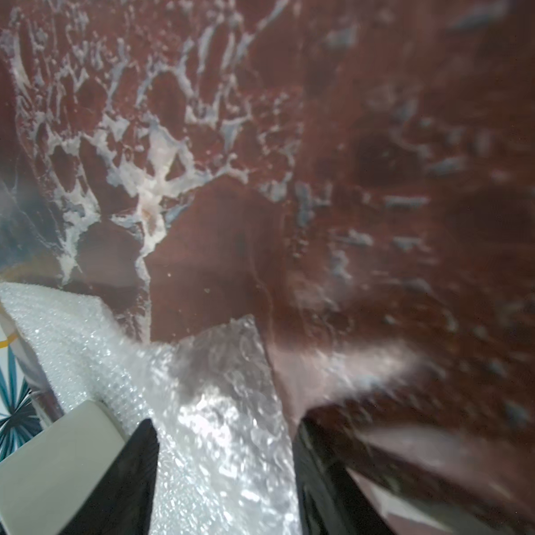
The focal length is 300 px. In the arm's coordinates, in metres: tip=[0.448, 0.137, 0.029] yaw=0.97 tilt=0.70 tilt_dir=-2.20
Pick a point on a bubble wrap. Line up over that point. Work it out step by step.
Bubble wrap: pixel (220, 416)
Going straight down, the gripper lands at: (256, 399)
Error right in the picture ≈ -0.016 m
Error up in the picture ≈ -0.021 m
Picture right, in the arm's axes = (cos(yaw), sin(yaw)) = (cos(0.97), sin(0.97)) = (0.565, 0.825)
Picture up, in the arm's axes = (-sin(yaw), cos(yaw)) = (-0.825, 0.565)
Move = error right × picture right + error up × picture up = -0.016 × (0.565, 0.825) + (-0.021) × (-0.825, 0.565) = (0.008, -0.025) m
Target = tip + move = (0.448, 0.137) + (0.008, -0.025) = (0.456, 0.112) m
Length of the move = √(0.008² + (-0.025)²) = 0.026 m
Lined up before moving (within 0.02 m)? 0.026 ≥ 0.02, so no
